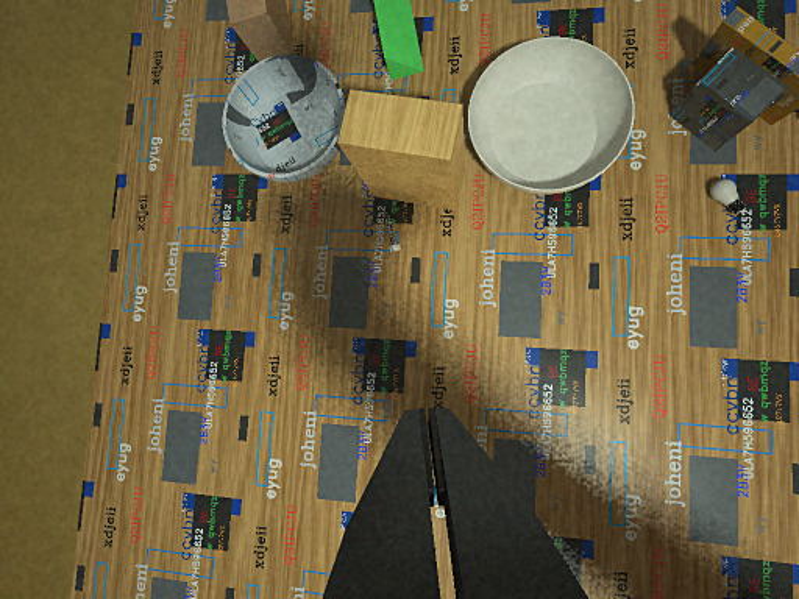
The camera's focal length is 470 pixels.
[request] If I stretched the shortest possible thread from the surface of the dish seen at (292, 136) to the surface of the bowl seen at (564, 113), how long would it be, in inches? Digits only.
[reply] 4.8
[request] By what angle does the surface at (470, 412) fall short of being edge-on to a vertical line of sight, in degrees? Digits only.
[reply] 90
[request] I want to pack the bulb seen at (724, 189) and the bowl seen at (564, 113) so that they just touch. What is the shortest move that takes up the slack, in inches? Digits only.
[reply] 3.7
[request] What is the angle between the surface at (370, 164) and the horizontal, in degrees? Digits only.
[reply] 90
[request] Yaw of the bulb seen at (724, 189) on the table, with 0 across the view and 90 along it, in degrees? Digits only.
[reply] 57
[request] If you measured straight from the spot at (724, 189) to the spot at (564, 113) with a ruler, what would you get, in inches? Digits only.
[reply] 6.4
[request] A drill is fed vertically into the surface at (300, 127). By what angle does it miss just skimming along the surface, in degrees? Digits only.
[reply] 90
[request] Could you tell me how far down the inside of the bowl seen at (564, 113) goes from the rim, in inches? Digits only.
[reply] 1.5
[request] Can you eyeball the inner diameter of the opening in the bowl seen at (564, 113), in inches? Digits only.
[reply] 5.7
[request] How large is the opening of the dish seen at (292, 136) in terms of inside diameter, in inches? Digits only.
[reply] 4.8
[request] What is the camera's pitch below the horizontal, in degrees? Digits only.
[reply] 80
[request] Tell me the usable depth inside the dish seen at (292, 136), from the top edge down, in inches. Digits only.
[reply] 1.6
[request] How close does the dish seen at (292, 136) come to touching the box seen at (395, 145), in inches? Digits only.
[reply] 1.4
